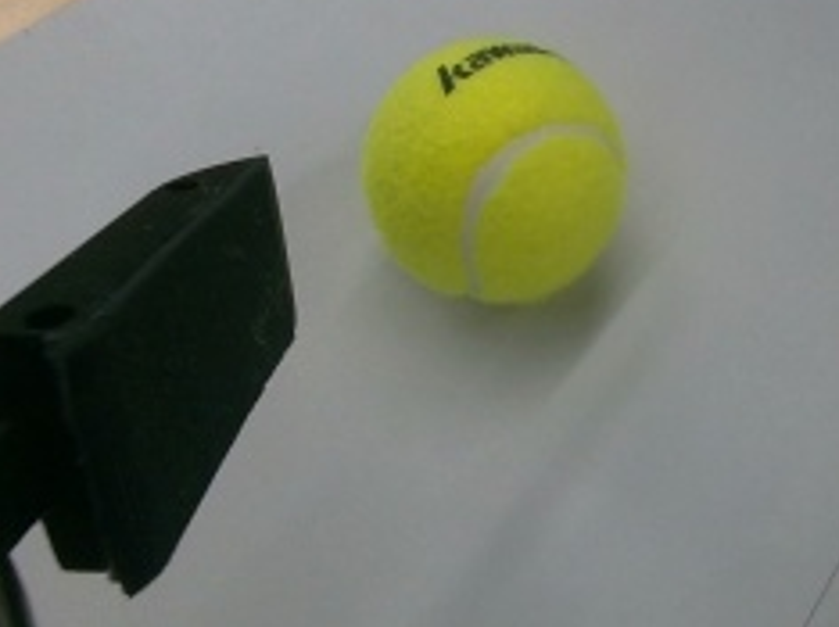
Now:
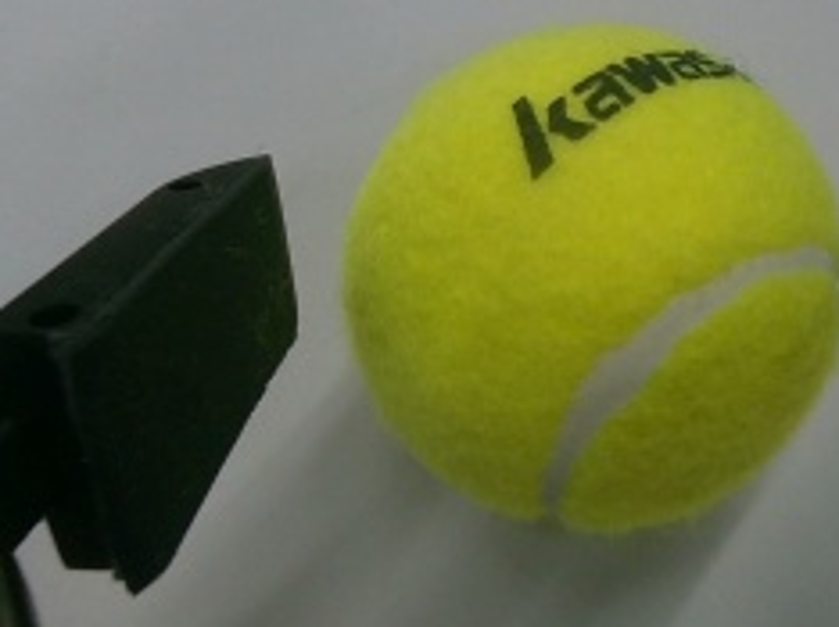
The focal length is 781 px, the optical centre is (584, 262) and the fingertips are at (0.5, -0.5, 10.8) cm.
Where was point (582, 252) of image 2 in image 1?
[467, 122]
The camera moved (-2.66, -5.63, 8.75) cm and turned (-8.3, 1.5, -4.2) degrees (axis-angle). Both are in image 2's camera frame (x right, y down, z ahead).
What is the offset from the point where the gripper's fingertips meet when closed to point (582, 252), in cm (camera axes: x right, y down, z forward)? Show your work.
Match in image 1: (467, 122)
Lens distortion: small
With the camera's turn undone = (467, 122) rotated by (8.3, -1.5, 4.2) degrees = (456, -9)
Shift in y = -9 − 252 = -261 px
Pixels from centre = -9 − 262 = -271 px
Depth = (focal length × move down − pixels from centre × move ahead) / shift = (781 × (-5.63) − (-271) × 8.75) / (-261) = (-4397.03 − (-2371.25)) / (-261) = -2025.78 / (-261) = 7.8 cm
Right of the camera = (x − centre x) × depth / focal length = (582 − 584) × 7.8 / 781 = 0.0 cm
Down from the camera = (y − centre y) × depth / focal length = (252 − 262) × 7.8 / 781 = -0.1 cm
From the fingertips = (right, down, depth) − fingertips = (0.0, -0.1, 7.8) − (0.5, -0.5, 10.8) = (-0.5, 0.4, -3.0) cm
Would closing now pinch that exact spot? maybe
